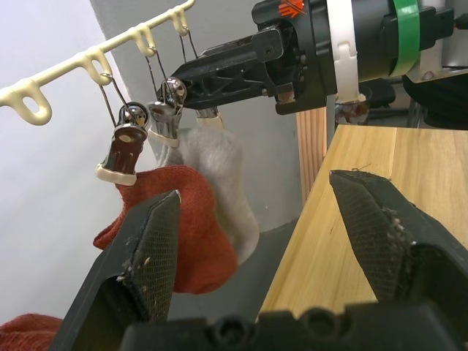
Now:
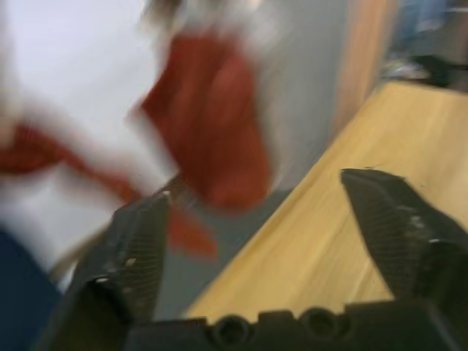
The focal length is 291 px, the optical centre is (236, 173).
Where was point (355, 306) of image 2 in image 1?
on the gripper
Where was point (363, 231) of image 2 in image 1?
on the gripper
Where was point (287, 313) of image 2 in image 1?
on the gripper
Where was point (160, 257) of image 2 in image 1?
on the gripper
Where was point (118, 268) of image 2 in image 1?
on the gripper
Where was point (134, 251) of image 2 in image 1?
on the gripper
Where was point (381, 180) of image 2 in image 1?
on the gripper
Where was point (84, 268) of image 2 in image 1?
on the gripper
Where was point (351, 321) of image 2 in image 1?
on the gripper
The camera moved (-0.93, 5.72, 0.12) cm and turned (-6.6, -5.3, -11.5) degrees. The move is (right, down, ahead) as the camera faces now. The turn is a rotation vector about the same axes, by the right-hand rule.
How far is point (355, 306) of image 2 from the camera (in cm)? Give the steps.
In image 1: it moves with the camera, so can't triangulate
Depth by eye ≈ 5.6 cm
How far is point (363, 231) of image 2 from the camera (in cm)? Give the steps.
In image 1: it moves with the camera, so can't triangulate
Depth by eye ≈ 9.3 cm
